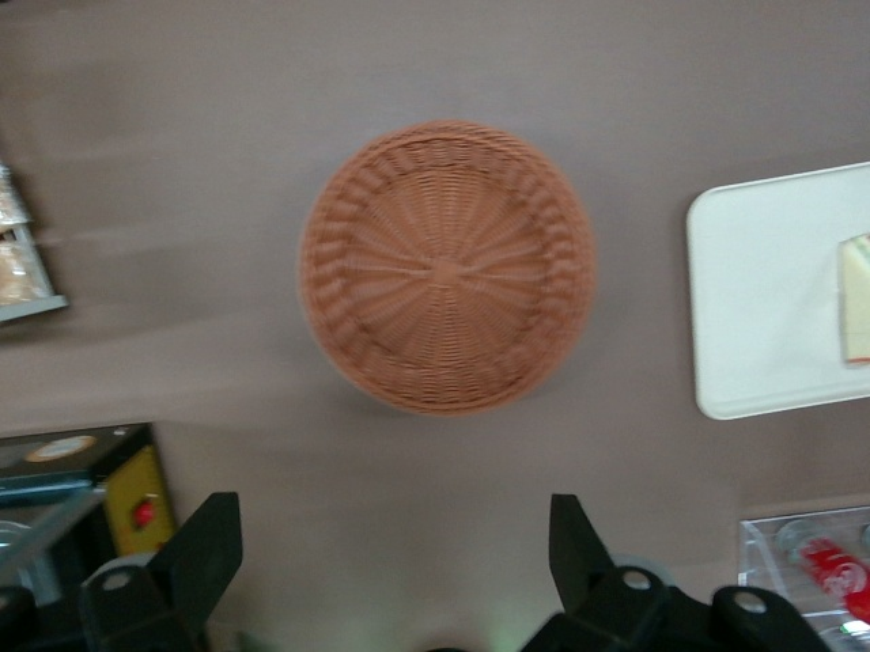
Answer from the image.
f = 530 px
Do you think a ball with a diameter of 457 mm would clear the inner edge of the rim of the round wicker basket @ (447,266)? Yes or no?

no

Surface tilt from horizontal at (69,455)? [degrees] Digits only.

90

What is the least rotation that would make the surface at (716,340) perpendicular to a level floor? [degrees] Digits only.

89

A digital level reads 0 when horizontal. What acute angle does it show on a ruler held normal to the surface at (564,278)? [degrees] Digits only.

34

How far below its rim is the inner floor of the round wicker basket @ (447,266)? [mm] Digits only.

44

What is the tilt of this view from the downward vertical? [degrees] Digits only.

12

